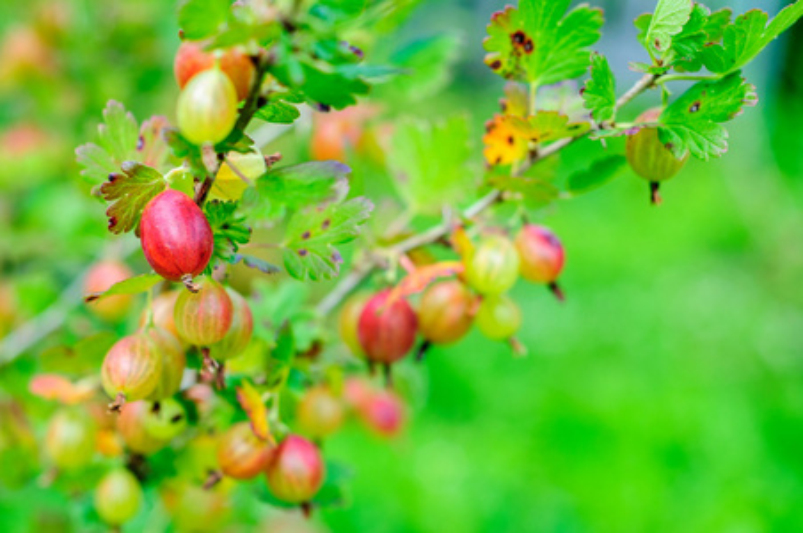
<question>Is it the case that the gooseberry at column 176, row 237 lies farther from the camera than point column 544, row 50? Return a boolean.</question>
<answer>False</answer>
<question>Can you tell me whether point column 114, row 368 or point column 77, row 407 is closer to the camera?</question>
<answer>point column 114, row 368</answer>
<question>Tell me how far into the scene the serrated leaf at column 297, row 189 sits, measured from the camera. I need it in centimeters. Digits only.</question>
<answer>29.1</answer>
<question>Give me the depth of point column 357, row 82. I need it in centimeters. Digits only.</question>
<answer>26.6</answer>
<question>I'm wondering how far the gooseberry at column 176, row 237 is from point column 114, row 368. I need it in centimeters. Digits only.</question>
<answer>4.6</answer>
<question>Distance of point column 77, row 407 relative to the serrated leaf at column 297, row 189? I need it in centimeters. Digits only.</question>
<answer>10.8</answer>
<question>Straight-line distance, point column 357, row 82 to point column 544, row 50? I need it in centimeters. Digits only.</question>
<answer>7.3</answer>
